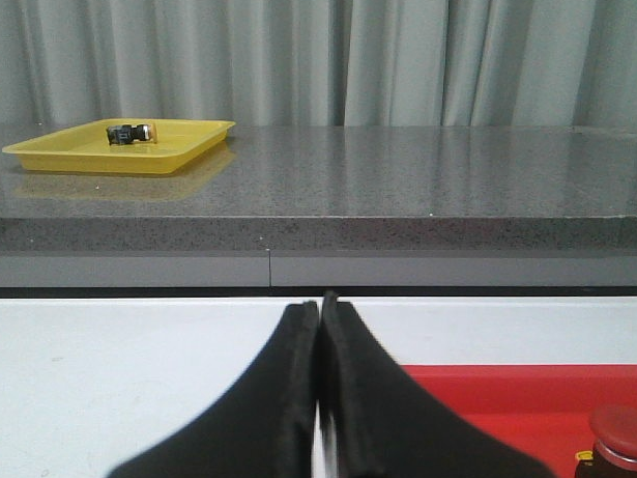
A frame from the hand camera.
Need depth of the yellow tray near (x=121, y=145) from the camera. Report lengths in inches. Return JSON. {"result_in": 35.2}
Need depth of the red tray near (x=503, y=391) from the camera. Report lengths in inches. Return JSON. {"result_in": 15.6}
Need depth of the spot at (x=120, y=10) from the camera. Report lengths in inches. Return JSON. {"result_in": 40.8}
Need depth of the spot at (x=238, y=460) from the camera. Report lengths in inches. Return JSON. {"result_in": 2.4}
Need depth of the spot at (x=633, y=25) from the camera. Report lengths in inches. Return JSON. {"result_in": 42.4}
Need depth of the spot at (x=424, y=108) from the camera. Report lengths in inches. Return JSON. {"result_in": 43.0}
